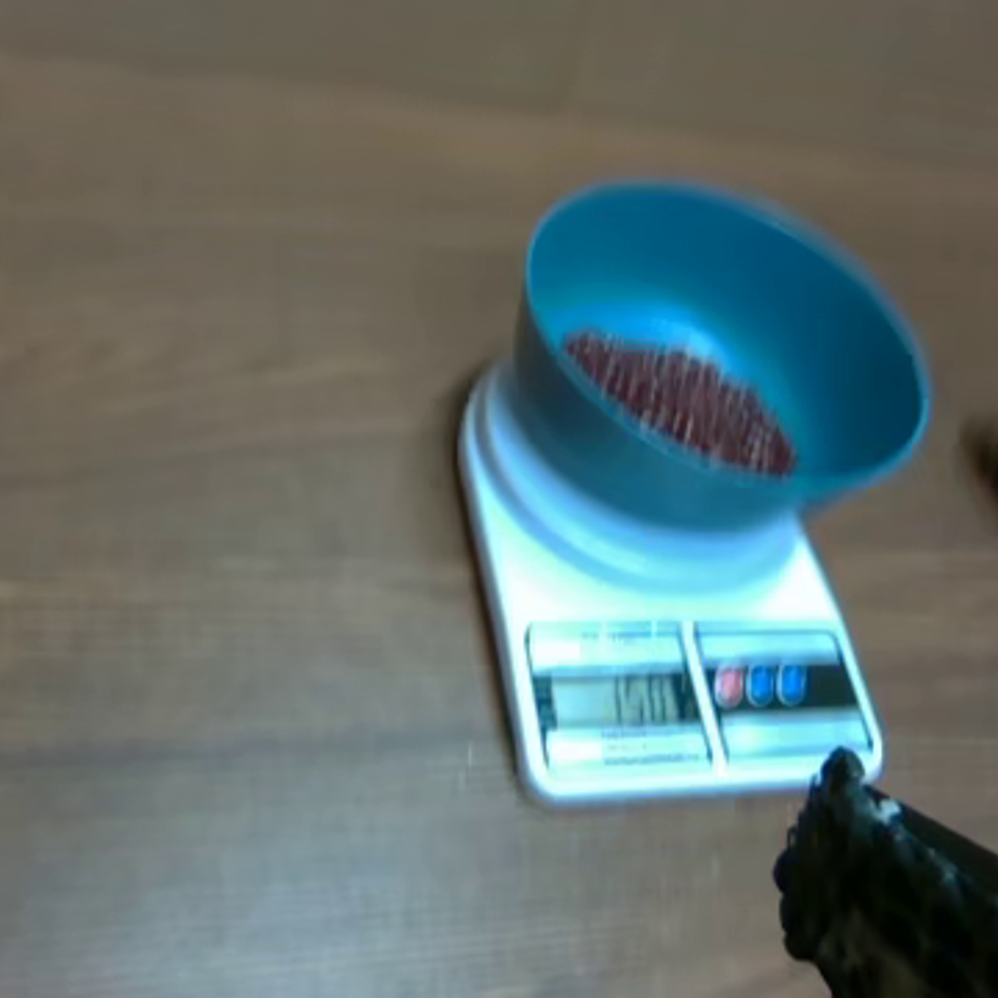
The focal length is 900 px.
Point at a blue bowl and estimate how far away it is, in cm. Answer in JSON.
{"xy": [672, 264], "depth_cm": 42.6}
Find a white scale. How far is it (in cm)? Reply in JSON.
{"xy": [686, 691], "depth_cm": 35.0}
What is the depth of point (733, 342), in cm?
43.3
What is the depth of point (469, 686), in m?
0.352
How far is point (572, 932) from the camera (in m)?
0.309
